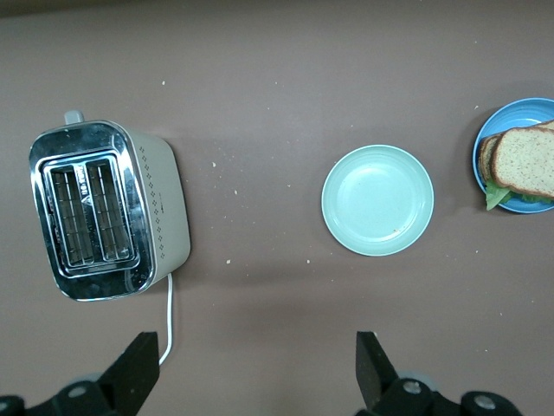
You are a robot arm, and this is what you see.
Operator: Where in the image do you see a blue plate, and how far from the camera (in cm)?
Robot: 512,117, 59.0 centimetres
